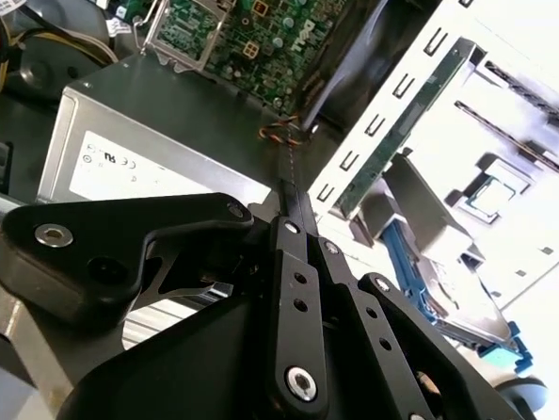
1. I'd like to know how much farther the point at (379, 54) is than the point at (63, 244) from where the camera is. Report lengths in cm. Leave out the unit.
11.5
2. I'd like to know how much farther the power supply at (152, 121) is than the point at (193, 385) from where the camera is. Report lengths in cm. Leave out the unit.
15.0
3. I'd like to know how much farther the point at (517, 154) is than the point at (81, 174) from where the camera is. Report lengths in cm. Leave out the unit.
15.6
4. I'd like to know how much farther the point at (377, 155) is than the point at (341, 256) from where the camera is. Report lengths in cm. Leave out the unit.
18.6
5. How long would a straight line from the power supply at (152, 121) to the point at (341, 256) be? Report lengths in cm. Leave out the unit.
14.4
